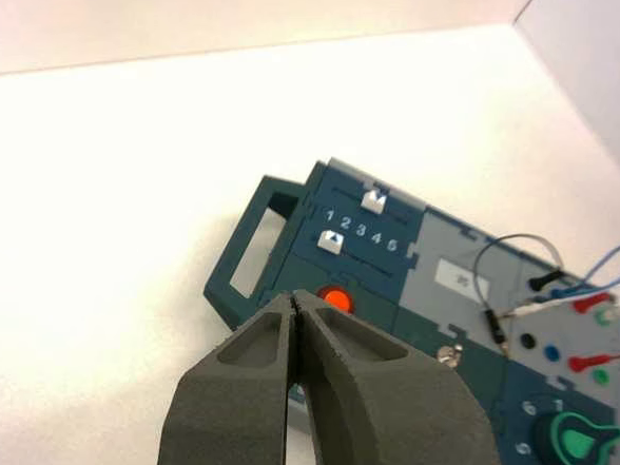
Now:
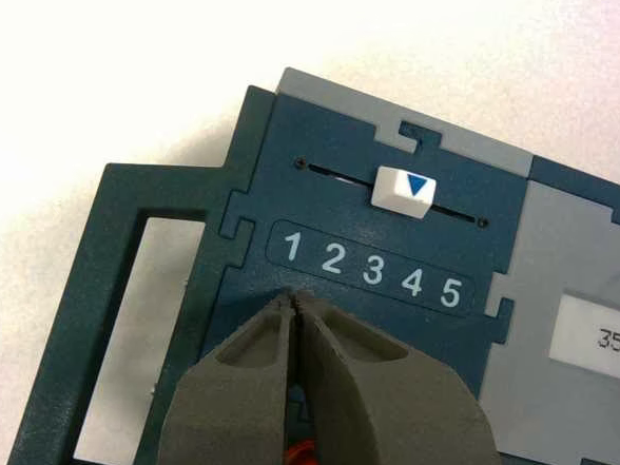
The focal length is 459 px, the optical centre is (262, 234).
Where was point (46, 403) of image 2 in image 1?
[233, 249]
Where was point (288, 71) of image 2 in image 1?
[332, 157]
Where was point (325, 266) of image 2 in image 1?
[342, 224]
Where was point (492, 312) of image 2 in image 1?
[409, 256]
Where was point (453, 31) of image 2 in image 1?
[403, 174]
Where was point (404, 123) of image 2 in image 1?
[375, 183]
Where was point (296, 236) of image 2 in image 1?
[331, 212]
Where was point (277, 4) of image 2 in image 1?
[320, 150]
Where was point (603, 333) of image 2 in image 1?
[459, 277]
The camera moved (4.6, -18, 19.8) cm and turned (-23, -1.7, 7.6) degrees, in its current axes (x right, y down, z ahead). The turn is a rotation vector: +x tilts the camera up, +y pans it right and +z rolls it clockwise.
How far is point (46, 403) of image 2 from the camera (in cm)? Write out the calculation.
In image 1: (233, 249)
Lens distortion: small
Without the rotation = (233, 249) rotated by (23, 1.7, -7.6) degrees = (235, 61)
Disparity in y = 61 − 403 = -342 px
Pixels from centre = 61 − 234 = -173 px
Depth = (focal length × move down − pixels from centre × move ahead) / disparity = (459 × (-18) − (-173) × 19.8) / (-342) = (-8262 − (-3425.4)) / (-342) = -4836.6 / (-342) = 14.1 cm
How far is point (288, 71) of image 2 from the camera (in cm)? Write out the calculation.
In image 1: (332, 157)
Lens distortion: small
Without the rotation = (332, 157) rotated by (23, 1.7, -7.6) degrees = (333, -71)
Disparity in y = -71 − 71 = -142 px
Pixels from centre = -71 − 234 = -305 px
Depth = (focal length × move down − pixels from centre × move ahead) / disparity = (459 × (-18) − (-305) × 19.8) / (-142) = (-8262 − (-6039)) / (-142) = -2223 / (-142) = 15.7 cm
